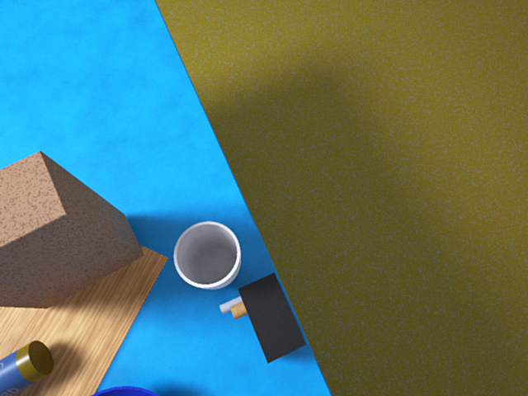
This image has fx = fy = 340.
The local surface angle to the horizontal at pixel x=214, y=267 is 0 degrees.
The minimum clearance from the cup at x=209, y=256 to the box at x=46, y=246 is 7 cm.
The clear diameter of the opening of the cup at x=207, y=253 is 7 cm.
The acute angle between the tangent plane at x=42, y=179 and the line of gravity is 90 degrees.
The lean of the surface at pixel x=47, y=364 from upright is 0 degrees.
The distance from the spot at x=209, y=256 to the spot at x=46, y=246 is 21 cm.
